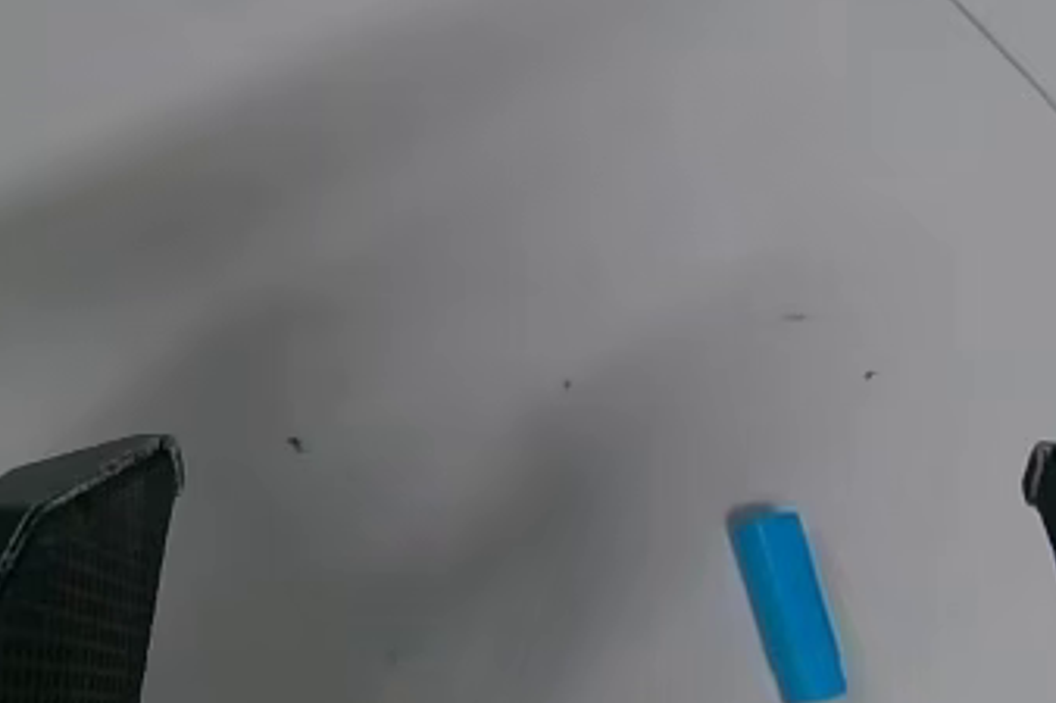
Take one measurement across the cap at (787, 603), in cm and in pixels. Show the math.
Actual span ≈ 1.3 cm
Edges: (750, 615), (825, 593)
Span in pixels = sqrt((825 - 750)^2 + (615 - 593)^2) = 78 px
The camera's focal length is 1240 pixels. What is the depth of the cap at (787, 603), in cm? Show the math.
Depth = focal length * actual span / span in pixels = 1240 * 1.3 / 78 = 20.7 cm
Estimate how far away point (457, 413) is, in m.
0.21
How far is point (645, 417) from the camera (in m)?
0.22
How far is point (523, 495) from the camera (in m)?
0.21
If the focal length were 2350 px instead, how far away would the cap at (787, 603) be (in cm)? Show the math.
Depth = focal length * actual span / span in pixels = 2350 * 1.3 / 78 = 39.2 cm
